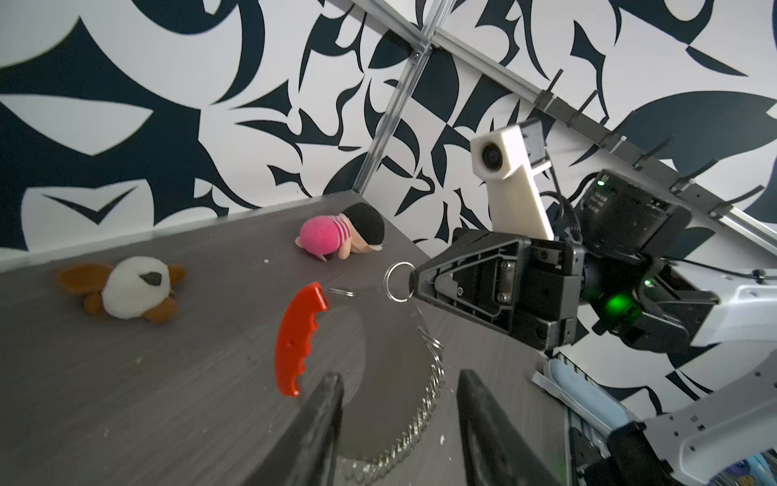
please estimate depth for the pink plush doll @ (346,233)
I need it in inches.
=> Approximately 21.8 inches.
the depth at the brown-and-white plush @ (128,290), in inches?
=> That's 12.2 inches.
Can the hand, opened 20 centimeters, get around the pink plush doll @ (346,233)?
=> Yes
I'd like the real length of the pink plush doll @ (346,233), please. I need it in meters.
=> around 0.185 meters
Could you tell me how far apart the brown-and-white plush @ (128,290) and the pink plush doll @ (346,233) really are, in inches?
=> Around 12.7 inches.
